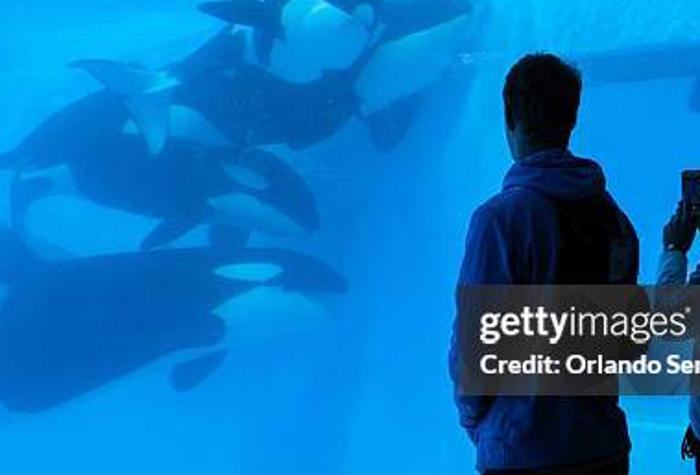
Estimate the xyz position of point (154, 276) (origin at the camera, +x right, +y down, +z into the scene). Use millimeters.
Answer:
(-4658, 921, 26868)

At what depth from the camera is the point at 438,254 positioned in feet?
122

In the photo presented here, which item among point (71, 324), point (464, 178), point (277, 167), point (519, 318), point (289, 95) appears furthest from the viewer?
point (464, 178)

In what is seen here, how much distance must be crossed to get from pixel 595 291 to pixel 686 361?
1.99 ft

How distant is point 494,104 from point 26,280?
562 inches

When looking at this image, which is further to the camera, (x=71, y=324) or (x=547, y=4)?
(x=71, y=324)

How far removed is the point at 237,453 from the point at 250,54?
15.4 metres

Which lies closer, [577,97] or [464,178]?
[577,97]

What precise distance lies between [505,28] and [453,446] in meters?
13.9

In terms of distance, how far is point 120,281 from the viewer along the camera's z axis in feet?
88.7

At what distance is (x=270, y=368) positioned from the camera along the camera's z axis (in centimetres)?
3496

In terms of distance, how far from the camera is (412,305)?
35.5 meters

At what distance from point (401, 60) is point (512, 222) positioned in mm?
22653

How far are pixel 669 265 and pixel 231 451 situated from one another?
1266 inches

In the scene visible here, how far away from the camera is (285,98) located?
77.2 ft

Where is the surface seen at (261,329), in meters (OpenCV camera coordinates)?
(-1.57, 1.63, 20.01)

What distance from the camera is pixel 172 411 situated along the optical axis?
122 feet

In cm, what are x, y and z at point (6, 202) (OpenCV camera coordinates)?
(-1149, -118, 3774)

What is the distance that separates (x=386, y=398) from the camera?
3935cm

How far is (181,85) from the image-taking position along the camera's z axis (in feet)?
73.8

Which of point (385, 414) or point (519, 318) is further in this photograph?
point (385, 414)

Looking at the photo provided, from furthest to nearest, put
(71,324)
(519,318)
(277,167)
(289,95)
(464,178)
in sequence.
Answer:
(464,178), (71,324), (289,95), (277,167), (519,318)

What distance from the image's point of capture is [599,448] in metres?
2.56
